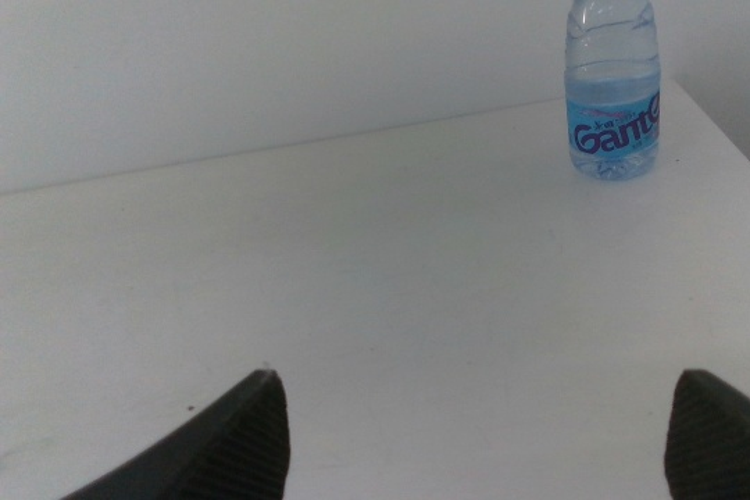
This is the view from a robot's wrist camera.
(1) Fingertips to the bottle: how far in millimetres? Number only.
Solution: 354
